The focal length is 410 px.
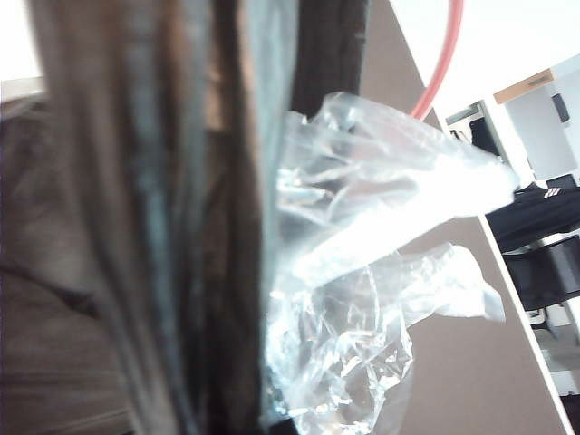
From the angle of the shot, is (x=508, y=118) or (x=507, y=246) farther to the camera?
(x=508, y=118)

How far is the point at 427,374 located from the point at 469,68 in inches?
67.50

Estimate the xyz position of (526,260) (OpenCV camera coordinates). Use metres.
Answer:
(1.658, 0.318, 2.964)

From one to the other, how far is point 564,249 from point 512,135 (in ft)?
3.313

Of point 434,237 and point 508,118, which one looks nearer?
point 434,237

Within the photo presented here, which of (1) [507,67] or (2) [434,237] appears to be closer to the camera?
(2) [434,237]

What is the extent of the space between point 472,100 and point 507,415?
182.9 centimetres

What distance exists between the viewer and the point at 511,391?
1.623 ft

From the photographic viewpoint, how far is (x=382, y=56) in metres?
0.477

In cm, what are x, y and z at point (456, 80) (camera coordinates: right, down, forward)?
(75.5, -63.7, 194.1)

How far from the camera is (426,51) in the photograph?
1.676 meters

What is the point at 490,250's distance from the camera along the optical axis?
0.469 meters

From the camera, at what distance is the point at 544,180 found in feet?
11.344

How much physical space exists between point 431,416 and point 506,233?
223.2 centimetres

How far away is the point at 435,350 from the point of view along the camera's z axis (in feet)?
1.758

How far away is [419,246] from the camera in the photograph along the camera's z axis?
51.2 centimetres

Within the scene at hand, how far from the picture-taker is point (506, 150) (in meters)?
3.137

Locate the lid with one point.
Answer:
(443, 63)
